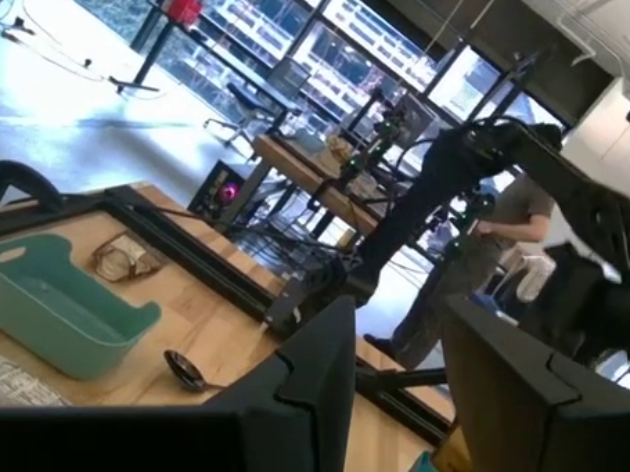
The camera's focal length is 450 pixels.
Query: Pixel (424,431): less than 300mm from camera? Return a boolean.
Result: false
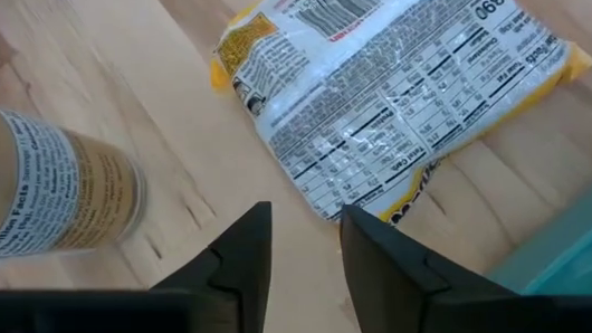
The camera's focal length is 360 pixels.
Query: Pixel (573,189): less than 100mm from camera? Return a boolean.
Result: false
